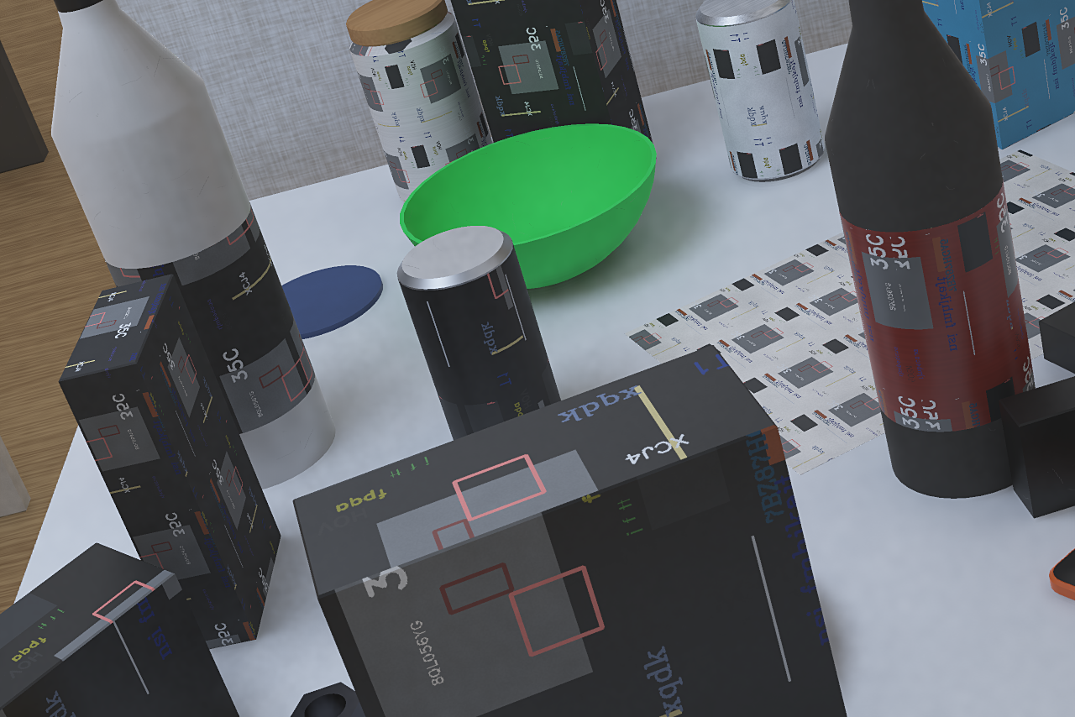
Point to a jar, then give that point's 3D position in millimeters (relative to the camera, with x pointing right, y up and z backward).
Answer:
(416, 86), at (-86, 194, -1314)

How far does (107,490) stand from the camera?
3.717 feet

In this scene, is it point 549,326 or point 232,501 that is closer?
point 232,501

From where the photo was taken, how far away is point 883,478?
93.0 cm

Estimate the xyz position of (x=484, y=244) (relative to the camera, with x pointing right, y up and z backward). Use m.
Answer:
(-0.029, 0.062, -1.001)

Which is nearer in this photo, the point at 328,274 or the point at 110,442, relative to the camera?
the point at 110,442

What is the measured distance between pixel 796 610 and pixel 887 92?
0.902ft

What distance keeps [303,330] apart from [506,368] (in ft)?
0.907

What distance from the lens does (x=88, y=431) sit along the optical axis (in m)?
0.892

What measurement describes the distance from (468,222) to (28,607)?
0.505 metres

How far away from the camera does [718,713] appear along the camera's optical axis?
0.645 m

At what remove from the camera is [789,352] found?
105.9 cm

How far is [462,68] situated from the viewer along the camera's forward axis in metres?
1.333

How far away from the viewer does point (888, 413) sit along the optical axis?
0.901 m

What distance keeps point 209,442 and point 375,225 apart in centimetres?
44.9

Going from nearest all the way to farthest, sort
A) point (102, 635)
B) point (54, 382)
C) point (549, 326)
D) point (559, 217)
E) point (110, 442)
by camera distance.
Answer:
1. point (102, 635)
2. point (110, 442)
3. point (549, 326)
4. point (559, 217)
5. point (54, 382)

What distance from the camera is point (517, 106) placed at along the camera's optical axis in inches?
51.04

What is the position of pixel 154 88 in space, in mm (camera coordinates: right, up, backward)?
(-204, 144, -980)
